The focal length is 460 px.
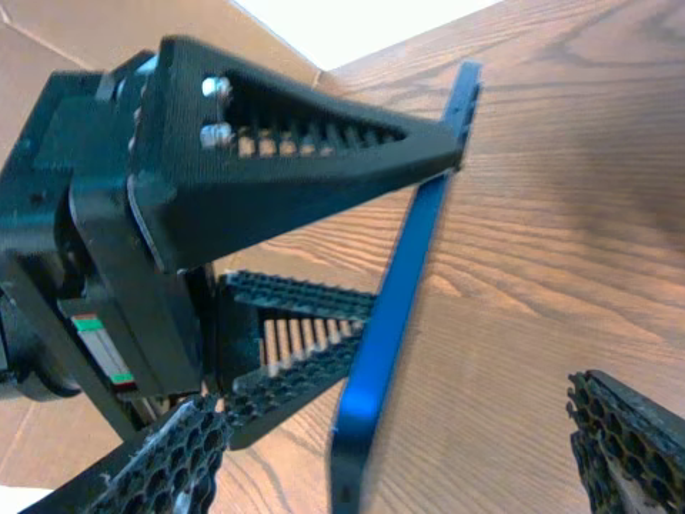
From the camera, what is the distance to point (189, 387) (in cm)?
12.4

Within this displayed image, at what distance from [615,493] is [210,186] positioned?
90 mm

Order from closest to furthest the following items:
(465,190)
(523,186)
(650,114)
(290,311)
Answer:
(290,311), (650,114), (523,186), (465,190)

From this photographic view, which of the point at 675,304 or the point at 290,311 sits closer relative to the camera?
the point at 290,311

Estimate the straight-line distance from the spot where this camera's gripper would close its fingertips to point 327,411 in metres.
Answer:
0.39

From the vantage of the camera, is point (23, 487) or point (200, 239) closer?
point (200, 239)

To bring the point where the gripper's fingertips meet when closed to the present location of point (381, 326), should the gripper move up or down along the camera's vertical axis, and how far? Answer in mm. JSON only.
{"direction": "up", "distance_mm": 20}

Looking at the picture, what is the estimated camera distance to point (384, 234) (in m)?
0.51

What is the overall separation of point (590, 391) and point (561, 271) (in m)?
0.27

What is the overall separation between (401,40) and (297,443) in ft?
1.82

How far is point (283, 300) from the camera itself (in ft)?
0.60

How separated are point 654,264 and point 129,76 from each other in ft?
0.99

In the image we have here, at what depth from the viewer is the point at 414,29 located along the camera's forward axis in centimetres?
63.3

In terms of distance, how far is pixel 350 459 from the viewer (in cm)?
8.0

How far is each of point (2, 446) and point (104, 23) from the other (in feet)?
2.03

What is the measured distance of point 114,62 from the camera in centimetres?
68.9

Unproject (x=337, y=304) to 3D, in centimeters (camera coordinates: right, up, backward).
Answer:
(-0.2, -1.9, -18.3)

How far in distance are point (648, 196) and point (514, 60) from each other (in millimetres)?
229

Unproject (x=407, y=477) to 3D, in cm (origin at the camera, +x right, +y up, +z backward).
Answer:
(5.1, -17.3, -36.1)

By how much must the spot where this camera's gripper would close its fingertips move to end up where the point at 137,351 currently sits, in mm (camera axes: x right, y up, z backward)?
(-53, 13, -14)

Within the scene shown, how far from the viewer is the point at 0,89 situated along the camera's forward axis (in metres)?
0.63

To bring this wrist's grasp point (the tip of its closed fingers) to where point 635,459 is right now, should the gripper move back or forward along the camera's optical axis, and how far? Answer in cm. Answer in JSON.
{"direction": "back", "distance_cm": 2.6}

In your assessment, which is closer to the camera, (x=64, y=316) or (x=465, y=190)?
(x=64, y=316)

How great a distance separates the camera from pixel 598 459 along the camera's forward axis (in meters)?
0.08

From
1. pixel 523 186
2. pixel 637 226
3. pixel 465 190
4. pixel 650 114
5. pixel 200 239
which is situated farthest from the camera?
pixel 465 190

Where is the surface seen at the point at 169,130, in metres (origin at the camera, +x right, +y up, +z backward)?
(-0.032, 0.024, -0.089)

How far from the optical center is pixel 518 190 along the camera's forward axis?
1.271ft
